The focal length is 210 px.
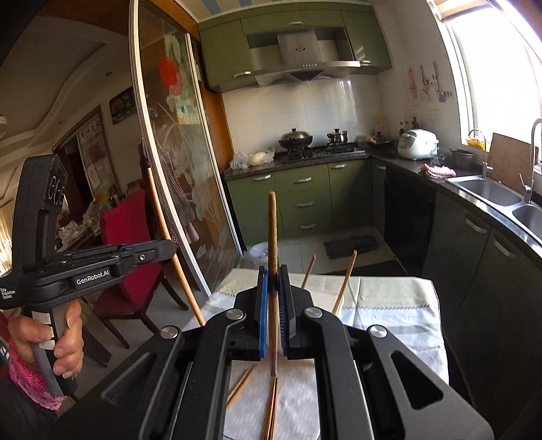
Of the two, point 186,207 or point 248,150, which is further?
point 248,150

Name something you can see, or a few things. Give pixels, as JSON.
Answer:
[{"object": "darker brown chopstick", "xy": [272, 230]}]

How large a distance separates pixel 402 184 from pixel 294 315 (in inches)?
53.53

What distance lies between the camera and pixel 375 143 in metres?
1.530

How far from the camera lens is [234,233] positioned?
1.842 meters

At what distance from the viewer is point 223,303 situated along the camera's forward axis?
517 millimetres

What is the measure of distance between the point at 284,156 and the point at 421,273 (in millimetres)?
1531

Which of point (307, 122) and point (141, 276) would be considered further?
point (307, 122)

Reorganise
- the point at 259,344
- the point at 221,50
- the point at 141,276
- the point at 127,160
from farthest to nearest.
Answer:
1. the point at 127,160
2. the point at 221,50
3. the point at 141,276
4. the point at 259,344

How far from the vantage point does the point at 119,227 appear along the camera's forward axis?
0.814 meters

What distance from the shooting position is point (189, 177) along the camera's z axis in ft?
3.712

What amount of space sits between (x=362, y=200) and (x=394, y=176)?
0.542 metres

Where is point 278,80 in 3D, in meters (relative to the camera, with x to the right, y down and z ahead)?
(0.090, -1.380, 1.676)

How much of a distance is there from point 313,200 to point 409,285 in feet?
4.572

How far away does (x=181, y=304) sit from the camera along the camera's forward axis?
1.415 meters

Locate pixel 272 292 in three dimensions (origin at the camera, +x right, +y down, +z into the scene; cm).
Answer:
(0.2, 3.7, 10.8)

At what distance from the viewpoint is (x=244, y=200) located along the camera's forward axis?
5.881 feet

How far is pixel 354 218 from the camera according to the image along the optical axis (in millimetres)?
1823
